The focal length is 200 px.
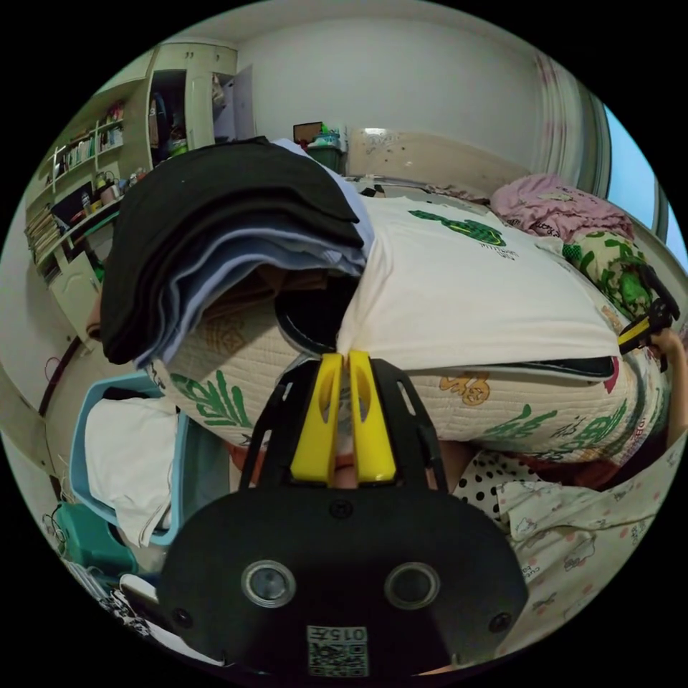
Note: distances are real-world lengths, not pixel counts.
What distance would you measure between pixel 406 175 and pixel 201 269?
113.47 inches

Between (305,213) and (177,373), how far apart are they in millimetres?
311

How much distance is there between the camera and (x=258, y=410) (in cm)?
25.4

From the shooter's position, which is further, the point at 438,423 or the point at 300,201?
the point at 438,423

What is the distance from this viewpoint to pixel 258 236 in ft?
0.362

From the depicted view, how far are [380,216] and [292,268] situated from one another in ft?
1.475

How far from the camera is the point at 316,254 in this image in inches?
6.01

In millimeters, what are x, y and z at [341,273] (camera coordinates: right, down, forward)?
(-4, -81, 199)

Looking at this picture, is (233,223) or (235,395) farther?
(235,395)

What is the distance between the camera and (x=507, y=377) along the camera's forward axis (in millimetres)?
188

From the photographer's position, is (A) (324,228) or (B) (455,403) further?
(B) (455,403)

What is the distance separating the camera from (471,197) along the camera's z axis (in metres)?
1.392

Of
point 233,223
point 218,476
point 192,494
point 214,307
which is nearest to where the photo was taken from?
point 233,223

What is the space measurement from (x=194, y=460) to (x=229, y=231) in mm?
518

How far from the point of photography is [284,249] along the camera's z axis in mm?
137

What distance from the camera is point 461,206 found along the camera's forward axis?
3.358ft

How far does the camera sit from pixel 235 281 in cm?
12.8

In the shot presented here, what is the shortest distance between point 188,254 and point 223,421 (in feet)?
1.028

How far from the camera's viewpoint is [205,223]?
0.086 meters

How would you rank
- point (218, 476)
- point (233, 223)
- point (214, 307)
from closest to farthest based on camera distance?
point (233, 223) → point (214, 307) → point (218, 476)

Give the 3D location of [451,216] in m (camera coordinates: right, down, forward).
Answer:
(0.404, -0.515, 0.600)

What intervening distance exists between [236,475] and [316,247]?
0.694 m

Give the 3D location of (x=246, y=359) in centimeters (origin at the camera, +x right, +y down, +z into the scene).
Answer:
(-12.2, 0.9, 23.0)
